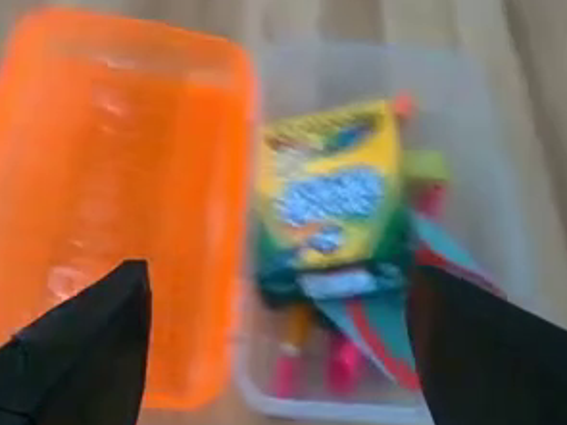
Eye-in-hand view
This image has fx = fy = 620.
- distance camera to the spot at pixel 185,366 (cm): 29.9
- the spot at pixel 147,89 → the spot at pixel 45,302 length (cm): 15.1
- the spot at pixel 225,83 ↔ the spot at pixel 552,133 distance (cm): 20.6
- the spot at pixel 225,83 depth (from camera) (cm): 39.2
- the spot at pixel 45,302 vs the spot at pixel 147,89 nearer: spot at pixel 45,302
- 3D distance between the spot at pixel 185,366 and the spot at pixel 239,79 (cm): 18.2
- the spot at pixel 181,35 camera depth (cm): 40.8
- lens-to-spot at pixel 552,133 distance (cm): 39.8
